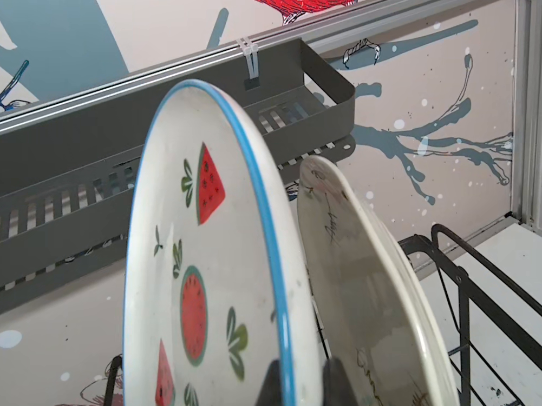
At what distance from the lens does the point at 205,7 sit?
395 millimetres

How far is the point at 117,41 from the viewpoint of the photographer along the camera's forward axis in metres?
0.38

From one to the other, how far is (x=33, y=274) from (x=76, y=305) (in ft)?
0.72

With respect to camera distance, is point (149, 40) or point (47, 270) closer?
point (47, 270)

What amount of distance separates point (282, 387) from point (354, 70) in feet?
1.53

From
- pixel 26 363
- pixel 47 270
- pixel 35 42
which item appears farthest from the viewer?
pixel 26 363

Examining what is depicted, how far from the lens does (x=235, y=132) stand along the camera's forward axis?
11.5cm

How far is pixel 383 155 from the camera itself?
0.55 meters

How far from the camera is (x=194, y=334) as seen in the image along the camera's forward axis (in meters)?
0.18

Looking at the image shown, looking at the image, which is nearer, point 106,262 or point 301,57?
point 106,262

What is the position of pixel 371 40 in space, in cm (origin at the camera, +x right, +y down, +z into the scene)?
(13.7, -20.7, 46.9)

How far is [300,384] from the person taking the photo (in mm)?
77

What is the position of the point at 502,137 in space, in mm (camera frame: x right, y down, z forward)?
(417, -111, 615)

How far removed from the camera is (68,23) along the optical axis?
0.36m

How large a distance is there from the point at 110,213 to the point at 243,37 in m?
0.25

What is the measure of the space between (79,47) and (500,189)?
2.317 ft

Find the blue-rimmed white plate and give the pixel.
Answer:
(204,253)

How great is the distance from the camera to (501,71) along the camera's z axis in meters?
0.56
